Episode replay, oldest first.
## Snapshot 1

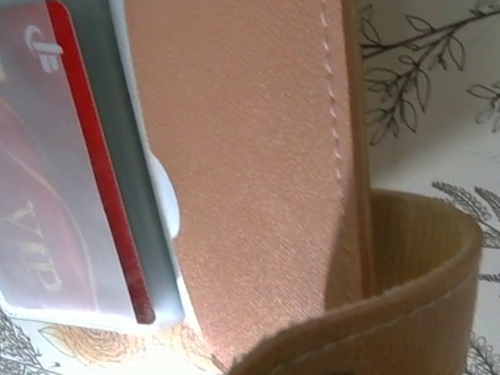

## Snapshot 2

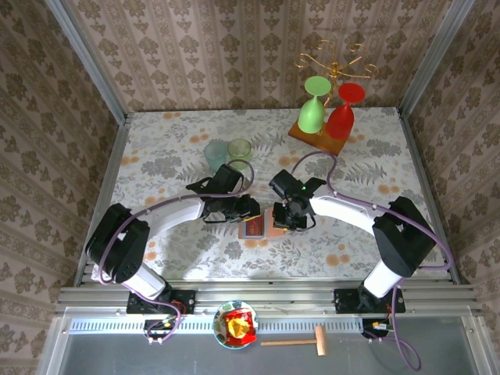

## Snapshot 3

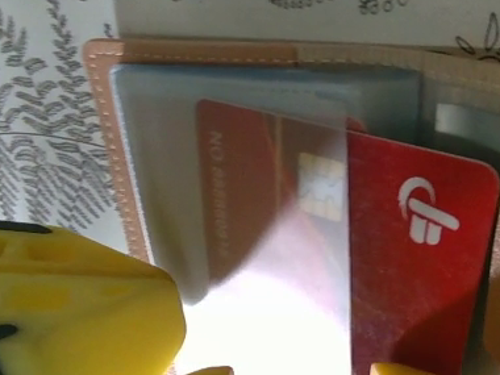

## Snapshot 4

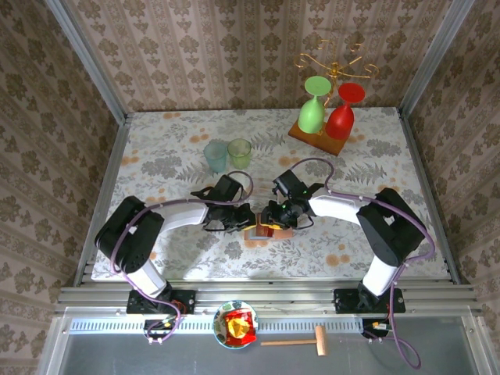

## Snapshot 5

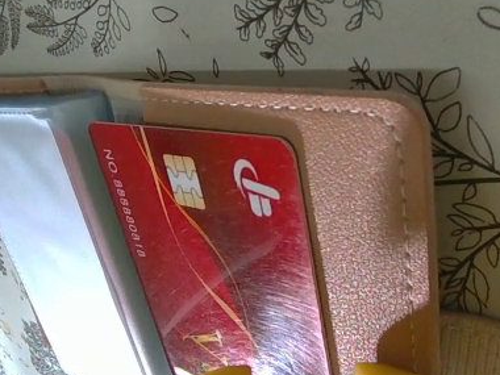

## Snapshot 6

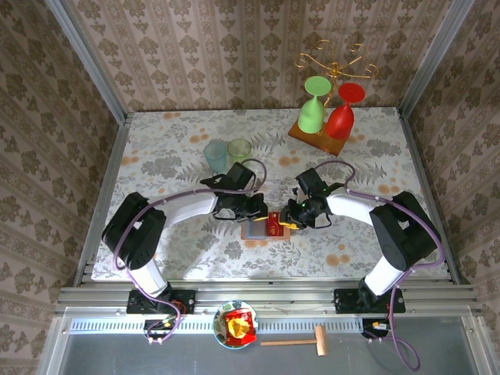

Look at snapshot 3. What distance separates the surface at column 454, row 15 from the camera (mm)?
roughly 75 mm

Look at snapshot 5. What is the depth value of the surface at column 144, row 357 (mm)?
roughly 140 mm

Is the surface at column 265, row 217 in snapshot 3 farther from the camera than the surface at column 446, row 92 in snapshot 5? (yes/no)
yes

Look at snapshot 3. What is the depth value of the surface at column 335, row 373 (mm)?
roughly 97 mm

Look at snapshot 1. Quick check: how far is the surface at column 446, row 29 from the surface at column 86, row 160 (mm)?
roughly 88 mm

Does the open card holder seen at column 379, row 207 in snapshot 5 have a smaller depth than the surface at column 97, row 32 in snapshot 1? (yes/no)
yes

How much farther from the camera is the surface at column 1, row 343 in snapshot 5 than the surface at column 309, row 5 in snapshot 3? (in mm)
189 mm

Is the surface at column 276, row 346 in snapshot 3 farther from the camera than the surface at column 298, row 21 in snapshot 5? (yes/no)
yes

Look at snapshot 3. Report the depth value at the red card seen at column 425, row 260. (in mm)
roughly 76 mm

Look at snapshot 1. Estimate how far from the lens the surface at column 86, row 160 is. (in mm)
roughly 128 mm

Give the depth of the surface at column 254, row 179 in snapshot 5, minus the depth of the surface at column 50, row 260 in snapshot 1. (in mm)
-60 mm

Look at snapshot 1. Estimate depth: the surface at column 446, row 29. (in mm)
roughly 102 mm

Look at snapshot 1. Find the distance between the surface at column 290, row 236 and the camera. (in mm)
roughly 94 mm

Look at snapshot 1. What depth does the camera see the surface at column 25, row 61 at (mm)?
roughly 123 mm

